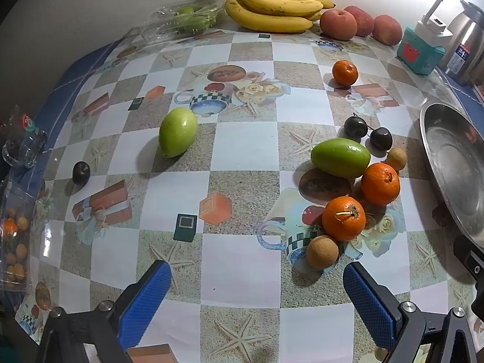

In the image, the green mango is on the right.
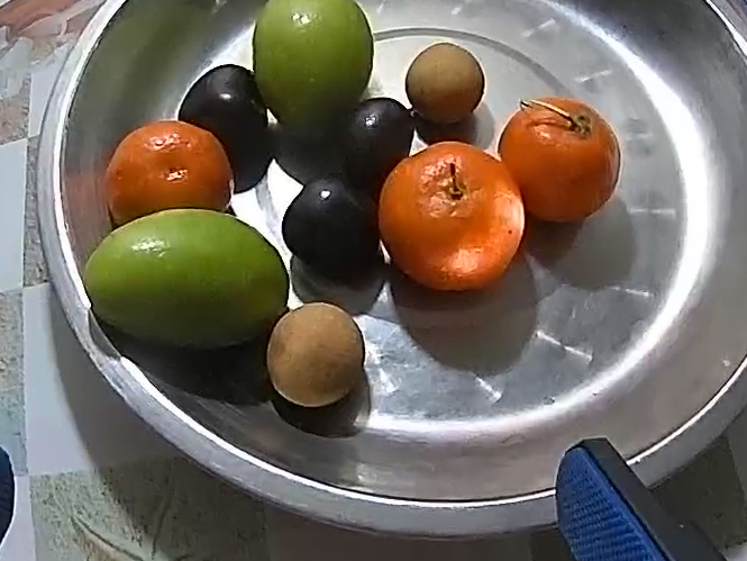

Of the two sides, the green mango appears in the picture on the left.
